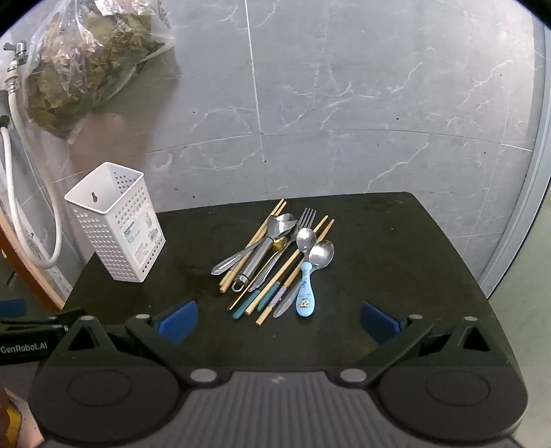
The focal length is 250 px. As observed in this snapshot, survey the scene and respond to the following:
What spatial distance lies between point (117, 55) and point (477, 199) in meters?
0.834

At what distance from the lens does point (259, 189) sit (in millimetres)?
510

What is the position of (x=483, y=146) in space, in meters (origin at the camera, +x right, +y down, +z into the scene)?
(0.497, -0.215, 0.441)

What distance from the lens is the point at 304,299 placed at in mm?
315

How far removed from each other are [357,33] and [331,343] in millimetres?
474

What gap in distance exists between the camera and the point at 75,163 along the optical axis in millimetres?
440

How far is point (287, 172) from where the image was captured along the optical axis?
19.25 inches

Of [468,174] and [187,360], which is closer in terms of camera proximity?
[187,360]

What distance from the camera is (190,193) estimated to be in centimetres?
50.8

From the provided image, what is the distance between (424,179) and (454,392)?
0.569m

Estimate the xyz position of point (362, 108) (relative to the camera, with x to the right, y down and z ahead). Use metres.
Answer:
(0.152, -0.230, 0.405)

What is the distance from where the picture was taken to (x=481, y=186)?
510 millimetres

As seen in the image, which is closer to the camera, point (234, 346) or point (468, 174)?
point (234, 346)

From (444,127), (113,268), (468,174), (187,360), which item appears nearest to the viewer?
(187,360)

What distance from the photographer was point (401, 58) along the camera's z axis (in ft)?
1.125

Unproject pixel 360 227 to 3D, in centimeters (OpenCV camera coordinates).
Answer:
(14.7, -1.4, 44.2)

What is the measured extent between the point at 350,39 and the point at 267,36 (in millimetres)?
139

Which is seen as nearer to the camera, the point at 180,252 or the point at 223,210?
the point at 180,252

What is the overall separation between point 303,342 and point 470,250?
698 millimetres

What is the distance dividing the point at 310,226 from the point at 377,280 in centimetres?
14.7

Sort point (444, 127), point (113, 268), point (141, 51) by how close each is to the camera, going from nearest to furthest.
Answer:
point (141, 51), point (113, 268), point (444, 127)

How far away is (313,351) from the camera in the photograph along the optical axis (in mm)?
284

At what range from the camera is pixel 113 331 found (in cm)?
7.4
